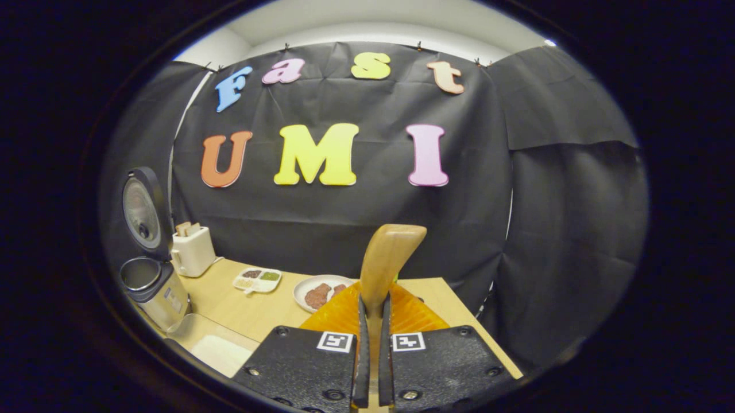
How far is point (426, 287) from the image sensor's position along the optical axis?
54.9 cm

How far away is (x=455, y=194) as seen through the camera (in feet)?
2.50

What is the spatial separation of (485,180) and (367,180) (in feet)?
1.84

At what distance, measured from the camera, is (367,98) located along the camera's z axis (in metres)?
0.72

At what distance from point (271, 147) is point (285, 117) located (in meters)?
0.17

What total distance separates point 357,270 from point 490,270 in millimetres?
704

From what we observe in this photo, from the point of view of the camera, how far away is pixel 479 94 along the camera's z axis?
0.69m

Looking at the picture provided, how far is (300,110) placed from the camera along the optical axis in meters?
0.69

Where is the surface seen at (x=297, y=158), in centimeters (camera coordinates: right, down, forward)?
(-30.3, -24.4, 70.8)

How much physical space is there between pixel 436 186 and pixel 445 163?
12.2cm

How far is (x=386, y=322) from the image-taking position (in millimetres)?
76

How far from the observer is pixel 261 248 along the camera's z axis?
71.4 centimetres

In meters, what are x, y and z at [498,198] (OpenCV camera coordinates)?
(0.635, -0.067, 0.757)

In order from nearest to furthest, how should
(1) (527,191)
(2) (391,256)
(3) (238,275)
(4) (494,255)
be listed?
(2) (391,256)
(3) (238,275)
(1) (527,191)
(4) (494,255)

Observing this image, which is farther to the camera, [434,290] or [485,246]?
[485,246]

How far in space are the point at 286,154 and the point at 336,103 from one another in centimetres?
34.4

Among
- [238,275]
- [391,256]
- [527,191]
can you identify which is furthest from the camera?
[527,191]

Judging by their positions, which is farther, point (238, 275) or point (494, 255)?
point (494, 255)

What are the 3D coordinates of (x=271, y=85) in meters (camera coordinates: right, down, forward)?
(-0.509, -0.734, 0.639)

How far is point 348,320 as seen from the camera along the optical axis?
0.08 metres

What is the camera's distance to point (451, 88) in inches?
27.46

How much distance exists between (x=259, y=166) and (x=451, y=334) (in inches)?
34.01

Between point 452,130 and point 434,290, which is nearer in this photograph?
point 434,290
